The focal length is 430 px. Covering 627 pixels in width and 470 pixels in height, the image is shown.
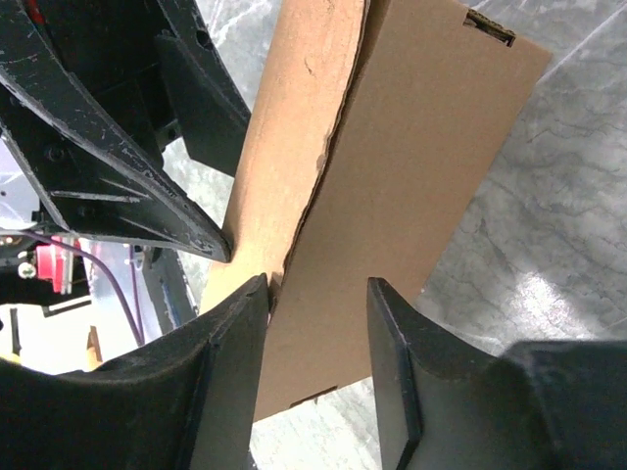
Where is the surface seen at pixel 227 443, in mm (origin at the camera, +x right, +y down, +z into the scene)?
(-17, 43, 88)

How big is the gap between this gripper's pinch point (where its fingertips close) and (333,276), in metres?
0.011

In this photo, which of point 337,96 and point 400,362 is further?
point 337,96

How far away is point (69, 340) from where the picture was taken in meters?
2.879

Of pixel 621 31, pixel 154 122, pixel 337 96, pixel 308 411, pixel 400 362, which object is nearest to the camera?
pixel 400 362

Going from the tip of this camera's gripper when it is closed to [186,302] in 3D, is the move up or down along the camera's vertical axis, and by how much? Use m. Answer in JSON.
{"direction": "down", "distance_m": 0.061}

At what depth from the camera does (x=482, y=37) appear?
0.129 m

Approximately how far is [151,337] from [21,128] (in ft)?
1.705

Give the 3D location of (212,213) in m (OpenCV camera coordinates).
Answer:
(-0.102, -0.021, 0.438)

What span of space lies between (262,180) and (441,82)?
6.9 centimetres

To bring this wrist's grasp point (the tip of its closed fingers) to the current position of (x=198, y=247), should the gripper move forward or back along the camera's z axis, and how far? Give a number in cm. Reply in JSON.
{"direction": "forward", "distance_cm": 3.0}

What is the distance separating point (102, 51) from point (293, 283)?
0.427 feet

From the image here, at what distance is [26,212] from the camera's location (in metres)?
0.508

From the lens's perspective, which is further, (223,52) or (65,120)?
(223,52)

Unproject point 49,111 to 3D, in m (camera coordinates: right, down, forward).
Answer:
(-0.090, -0.042, 0.149)

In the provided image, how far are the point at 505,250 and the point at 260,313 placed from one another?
0.107 meters

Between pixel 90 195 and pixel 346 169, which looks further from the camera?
pixel 90 195

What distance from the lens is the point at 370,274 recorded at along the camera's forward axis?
0.570ft

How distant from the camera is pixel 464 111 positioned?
14.6cm

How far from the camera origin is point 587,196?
14.6 cm

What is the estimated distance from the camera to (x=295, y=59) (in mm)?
131

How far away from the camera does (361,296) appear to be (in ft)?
0.590

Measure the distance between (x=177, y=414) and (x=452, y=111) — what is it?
124 millimetres

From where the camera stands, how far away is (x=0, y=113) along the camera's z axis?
0.156 metres

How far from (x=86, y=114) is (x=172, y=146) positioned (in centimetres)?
40.1

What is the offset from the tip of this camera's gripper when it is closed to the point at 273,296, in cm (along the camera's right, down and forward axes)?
(-1.6, 0.3, -0.1)

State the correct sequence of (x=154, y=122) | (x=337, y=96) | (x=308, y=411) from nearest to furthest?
(x=337, y=96) → (x=154, y=122) → (x=308, y=411)
